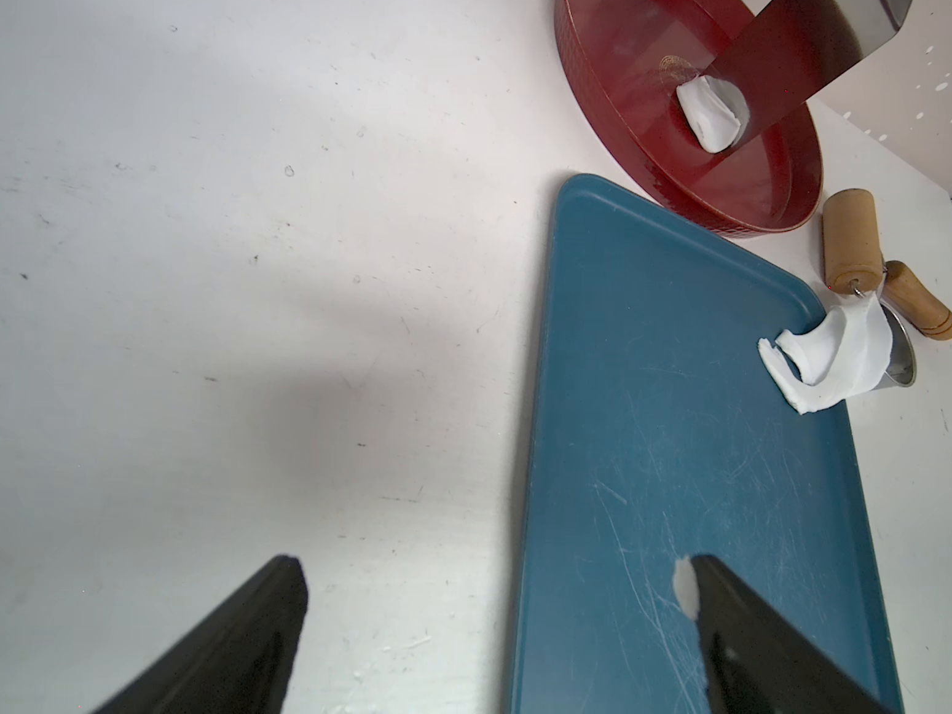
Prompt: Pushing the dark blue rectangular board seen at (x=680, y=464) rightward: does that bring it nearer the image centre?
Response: No.

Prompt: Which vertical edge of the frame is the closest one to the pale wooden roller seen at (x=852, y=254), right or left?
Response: Right.

